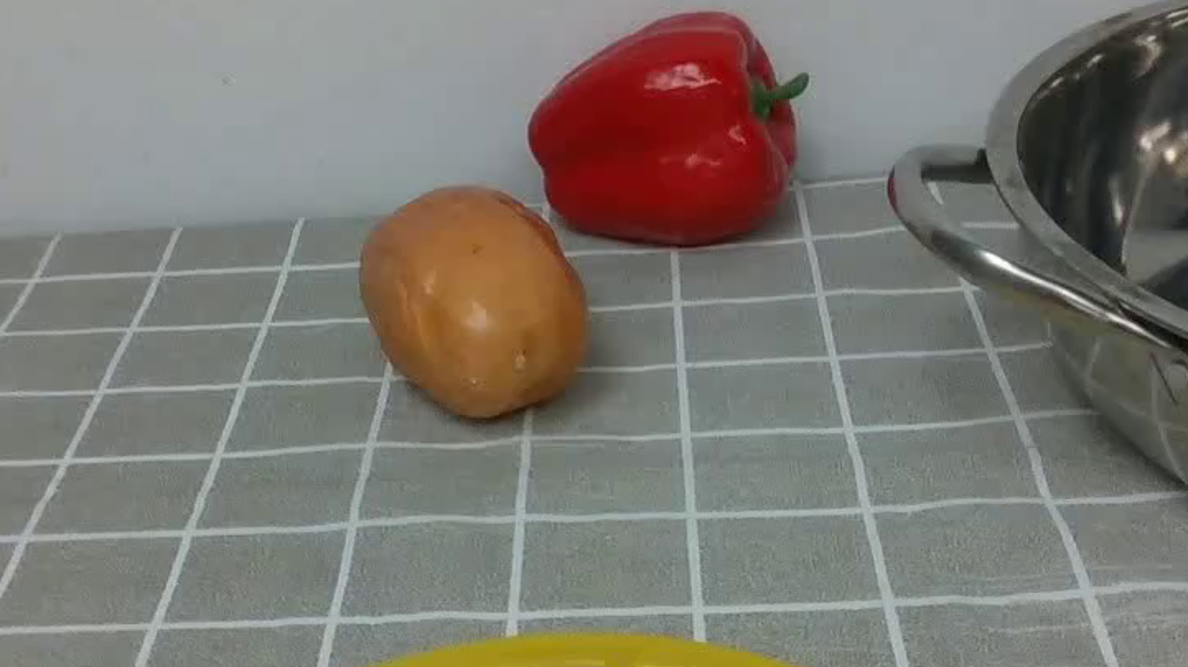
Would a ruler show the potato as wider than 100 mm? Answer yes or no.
No.

